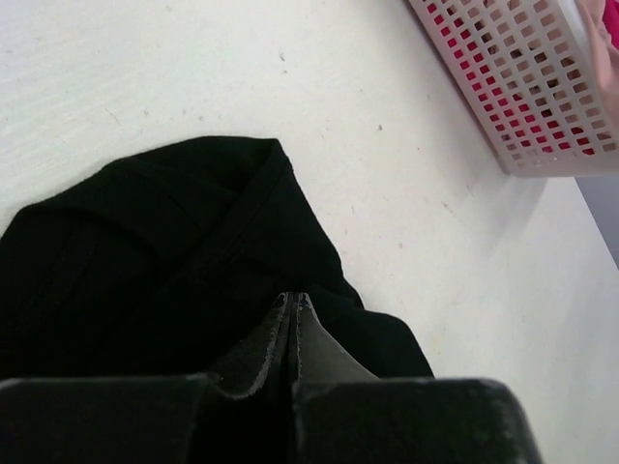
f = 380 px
1. what is distance of the surface at (110, 179) to the camera
147 mm
2. Range to the black t-shirt near (146, 251)? It may not be in the frame, in which case answer None.
150 mm
